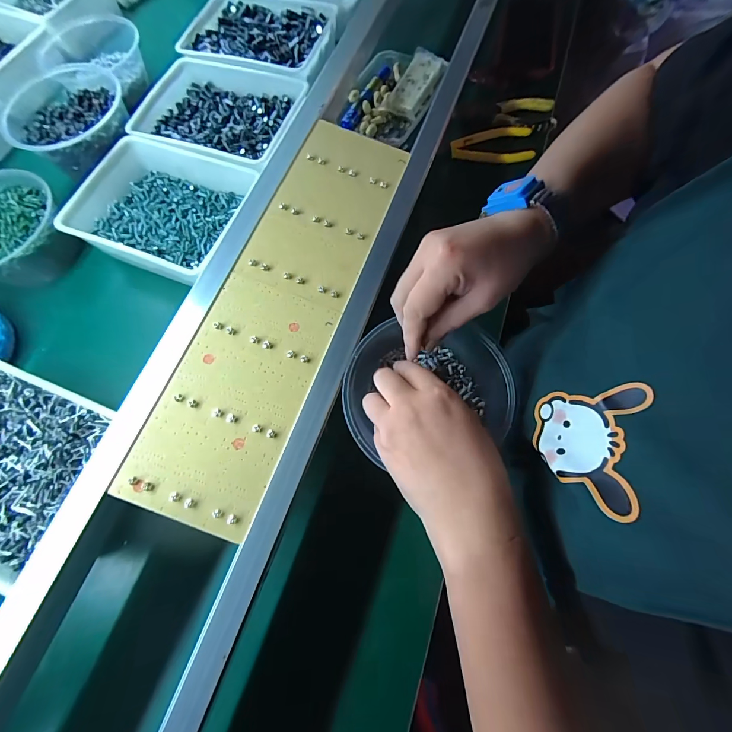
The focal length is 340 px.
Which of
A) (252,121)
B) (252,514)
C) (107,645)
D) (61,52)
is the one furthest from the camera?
(61,52)

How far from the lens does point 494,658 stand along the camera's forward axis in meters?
0.185

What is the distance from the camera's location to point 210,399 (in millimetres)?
279

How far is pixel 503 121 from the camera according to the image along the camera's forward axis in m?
0.458

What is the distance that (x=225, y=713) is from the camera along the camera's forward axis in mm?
279

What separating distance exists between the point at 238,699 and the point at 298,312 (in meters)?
0.331

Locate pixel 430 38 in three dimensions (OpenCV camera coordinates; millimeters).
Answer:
(137, -691, 712)

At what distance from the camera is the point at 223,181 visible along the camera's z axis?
417mm

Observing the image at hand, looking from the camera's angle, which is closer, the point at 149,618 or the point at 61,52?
the point at 149,618

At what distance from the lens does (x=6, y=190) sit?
421 mm

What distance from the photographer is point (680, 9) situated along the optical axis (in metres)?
0.783

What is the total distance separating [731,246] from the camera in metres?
0.175

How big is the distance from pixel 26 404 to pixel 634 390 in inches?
19.32

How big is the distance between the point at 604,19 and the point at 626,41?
8.0cm

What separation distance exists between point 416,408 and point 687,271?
6.81 inches

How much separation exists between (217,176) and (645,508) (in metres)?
0.503

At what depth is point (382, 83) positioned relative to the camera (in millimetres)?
484

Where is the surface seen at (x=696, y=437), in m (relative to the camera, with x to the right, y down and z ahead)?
(0.159, 0.034, 0.163)

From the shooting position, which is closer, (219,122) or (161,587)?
(161,587)

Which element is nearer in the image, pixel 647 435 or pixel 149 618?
pixel 647 435

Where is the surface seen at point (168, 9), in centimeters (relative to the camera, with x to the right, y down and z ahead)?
(-38.8, -69.8, 66.2)

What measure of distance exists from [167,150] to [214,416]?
35.0 cm

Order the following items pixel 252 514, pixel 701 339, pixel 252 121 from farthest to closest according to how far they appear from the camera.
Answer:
pixel 252 121, pixel 252 514, pixel 701 339
